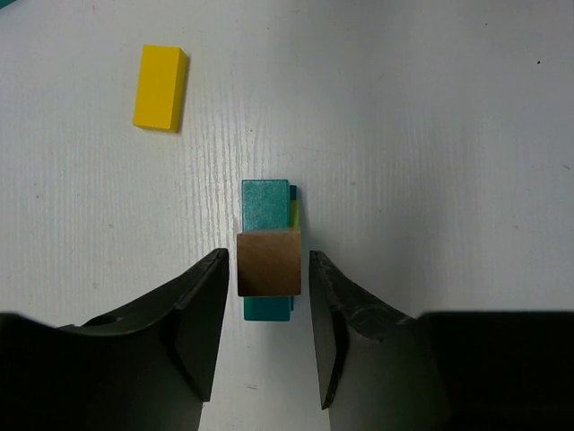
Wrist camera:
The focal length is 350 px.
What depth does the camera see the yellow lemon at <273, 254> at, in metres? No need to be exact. Not visible
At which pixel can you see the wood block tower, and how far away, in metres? <267, 260>, 0.14m
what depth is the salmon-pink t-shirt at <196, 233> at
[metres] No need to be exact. Can't see any salmon-pink t-shirt
